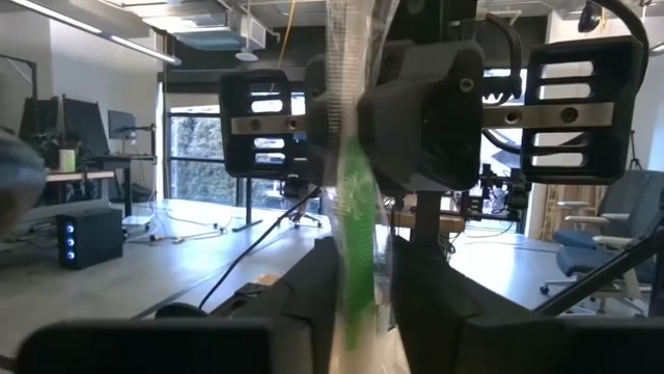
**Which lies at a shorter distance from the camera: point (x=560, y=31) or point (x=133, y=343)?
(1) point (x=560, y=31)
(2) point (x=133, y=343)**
2

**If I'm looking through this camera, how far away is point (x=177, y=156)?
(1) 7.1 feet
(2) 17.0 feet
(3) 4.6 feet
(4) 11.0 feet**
2

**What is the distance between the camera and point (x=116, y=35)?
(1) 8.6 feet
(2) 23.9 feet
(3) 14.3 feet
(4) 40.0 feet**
3

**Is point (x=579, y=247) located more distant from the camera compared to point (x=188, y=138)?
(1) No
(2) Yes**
1

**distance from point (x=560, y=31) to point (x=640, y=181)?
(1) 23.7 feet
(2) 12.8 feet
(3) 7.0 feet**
3

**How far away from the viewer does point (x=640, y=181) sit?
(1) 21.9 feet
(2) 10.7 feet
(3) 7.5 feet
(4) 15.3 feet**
3

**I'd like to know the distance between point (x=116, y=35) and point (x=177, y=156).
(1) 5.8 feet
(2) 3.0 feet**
1

